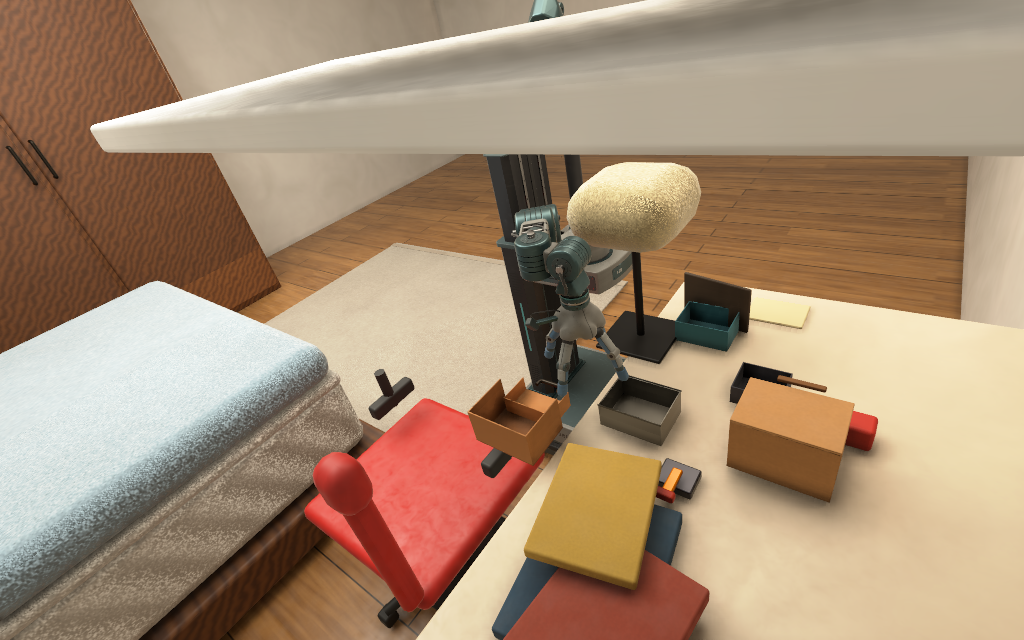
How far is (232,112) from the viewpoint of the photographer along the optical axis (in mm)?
444

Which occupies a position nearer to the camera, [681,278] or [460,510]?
[460,510]

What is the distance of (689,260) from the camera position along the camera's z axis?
10.172 ft

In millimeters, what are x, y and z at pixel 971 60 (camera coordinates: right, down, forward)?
(143, -81, 151)

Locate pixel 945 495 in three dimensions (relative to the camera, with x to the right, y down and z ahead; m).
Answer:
(0.720, 0.291, 0.808)

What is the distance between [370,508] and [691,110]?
3.047 feet

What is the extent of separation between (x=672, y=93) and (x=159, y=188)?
3.901m

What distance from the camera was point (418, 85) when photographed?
1.043 feet

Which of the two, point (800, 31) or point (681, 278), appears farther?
point (681, 278)

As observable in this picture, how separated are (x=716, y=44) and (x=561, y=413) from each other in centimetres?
94.8

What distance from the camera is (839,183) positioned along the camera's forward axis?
358.7 cm

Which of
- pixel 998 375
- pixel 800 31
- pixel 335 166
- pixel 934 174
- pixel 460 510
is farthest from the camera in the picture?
pixel 335 166

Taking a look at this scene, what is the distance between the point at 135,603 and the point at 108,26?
3178 mm

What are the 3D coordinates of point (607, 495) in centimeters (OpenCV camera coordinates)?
(16.5, 30.3, 84.0)

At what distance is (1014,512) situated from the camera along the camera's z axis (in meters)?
0.766

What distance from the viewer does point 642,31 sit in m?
0.323

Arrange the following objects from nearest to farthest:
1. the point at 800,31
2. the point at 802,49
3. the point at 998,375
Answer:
1. the point at 802,49
2. the point at 800,31
3. the point at 998,375

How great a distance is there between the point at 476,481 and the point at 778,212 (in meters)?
3.059

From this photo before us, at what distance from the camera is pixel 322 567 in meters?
1.804

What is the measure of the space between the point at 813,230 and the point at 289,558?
132.39 inches

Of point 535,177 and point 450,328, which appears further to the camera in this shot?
point 450,328

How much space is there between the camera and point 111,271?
10.174 feet

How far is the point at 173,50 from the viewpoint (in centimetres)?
376.8
